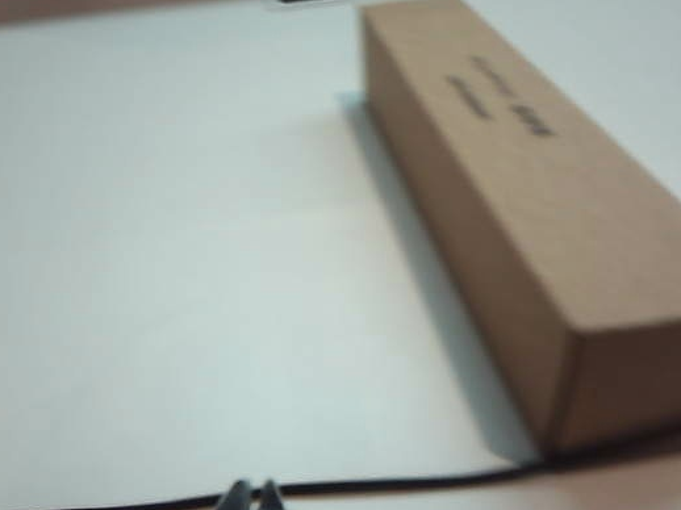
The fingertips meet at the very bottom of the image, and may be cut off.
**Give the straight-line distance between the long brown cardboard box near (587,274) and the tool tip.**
around 13.8 centimeters

